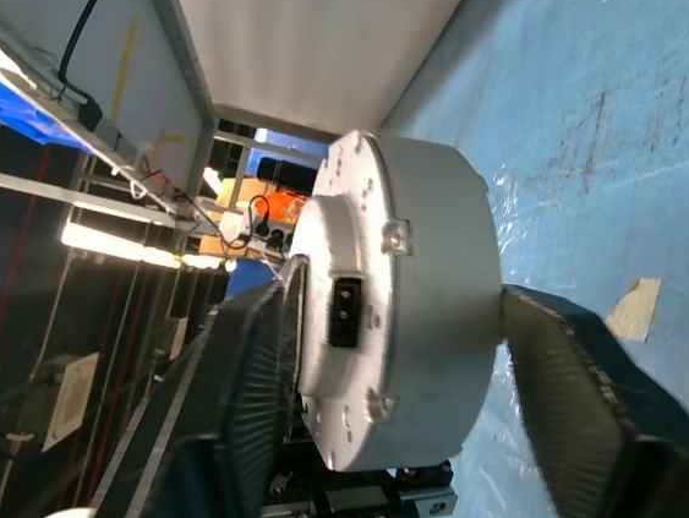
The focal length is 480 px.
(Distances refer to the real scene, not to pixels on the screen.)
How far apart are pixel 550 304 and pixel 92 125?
0.564m

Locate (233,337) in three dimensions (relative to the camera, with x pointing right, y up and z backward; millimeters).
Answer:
(-17, -12, -74)

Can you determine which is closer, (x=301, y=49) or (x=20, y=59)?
(x=20, y=59)

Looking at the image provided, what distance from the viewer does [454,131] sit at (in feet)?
1.677

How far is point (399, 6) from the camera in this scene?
691 mm

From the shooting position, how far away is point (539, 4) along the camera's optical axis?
37.2 centimetres

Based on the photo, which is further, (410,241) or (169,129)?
(169,129)

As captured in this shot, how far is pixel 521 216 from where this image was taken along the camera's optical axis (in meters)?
0.308

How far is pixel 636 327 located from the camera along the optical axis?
0.189 m

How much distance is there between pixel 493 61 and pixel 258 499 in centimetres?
45.5

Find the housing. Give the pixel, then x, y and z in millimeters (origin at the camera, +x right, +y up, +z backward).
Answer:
[415, 309], at (13, -10, -92)

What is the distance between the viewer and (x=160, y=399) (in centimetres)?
6.7

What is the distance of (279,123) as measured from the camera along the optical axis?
1.169 m

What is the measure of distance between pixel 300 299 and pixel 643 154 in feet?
0.588

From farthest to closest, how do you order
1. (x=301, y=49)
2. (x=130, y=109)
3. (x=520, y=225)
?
(x=301, y=49)
(x=130, y=109)
(x=520, y=225)

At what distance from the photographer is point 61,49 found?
0.439 meters

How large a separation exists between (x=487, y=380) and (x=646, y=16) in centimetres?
23.0

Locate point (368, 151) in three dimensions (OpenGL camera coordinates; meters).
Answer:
(0.005, 0.024, -0.107)
